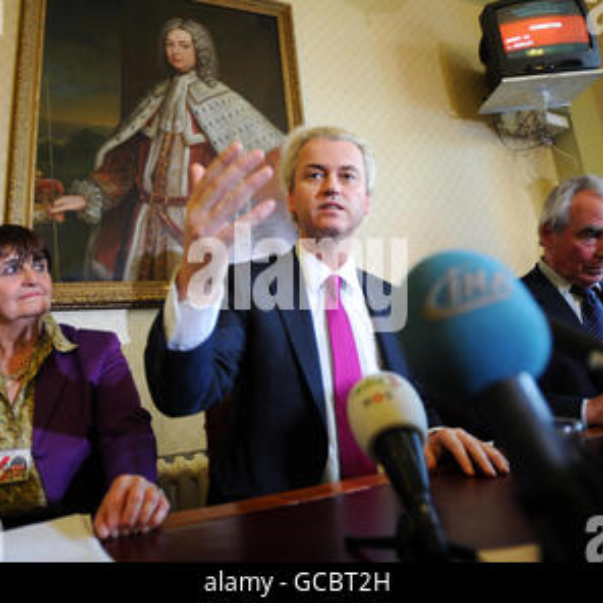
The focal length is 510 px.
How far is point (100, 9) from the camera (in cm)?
163.0
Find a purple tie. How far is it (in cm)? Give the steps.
Pixel: (345, 381)
Edge pixels: (333, 276), (353, 475)
Span in pixels = √((353 − 333)² + (475 − 276)²) = 200 px
Real span ≈ 37.9 cm
Distance from the camera = focal length × real span / span in pixels = 510 × 37.9 / 200 = 96.6 cm
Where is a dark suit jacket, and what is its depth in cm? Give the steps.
Pixel: (259, 384)
Edge pixels: (233, 500), (288, 253)
Span in pixels = √((288 − 233)² + (500 − 253)²) = 253 px
Real span ≈ 45.1 cm
Distance from the camera = focal length × real span / span in pixels = 510 × 45.1 / 253 = 90.9 cm
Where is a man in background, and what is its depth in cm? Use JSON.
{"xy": [595, 304], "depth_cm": 129.7}
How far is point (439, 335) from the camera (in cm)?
41.8
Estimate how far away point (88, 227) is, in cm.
147.3
